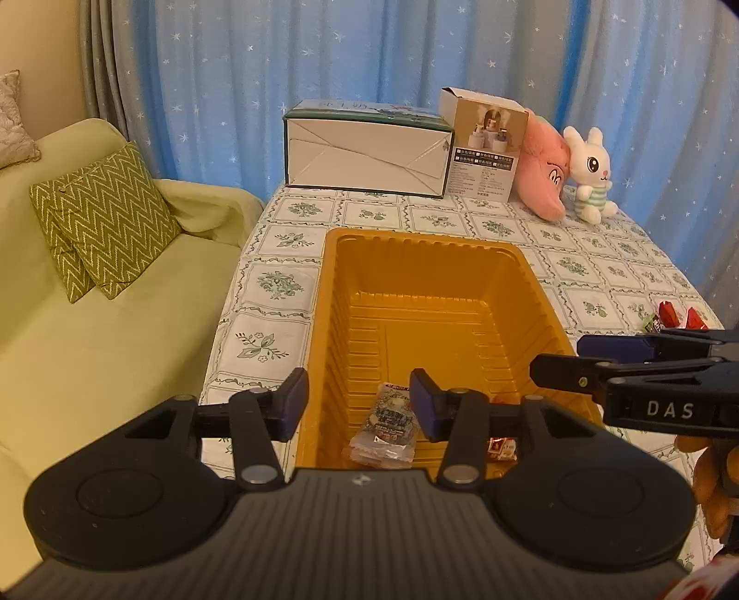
Q1. How much distance separates the camera from the surface at (395,39)? Tell me briefly.
A1. Close to 70.7 centimeters.

Q2. Which is nearer in depth, the surface at (629,419) or the surface at (376,304)? Answer in a sentence.
A2. The surface at (629,419) is nearer.

Q3. Determine whether the surface at (337,346) is positioned at a distance of less than 16 centimeters from the camera. (Y/N)
A3. N

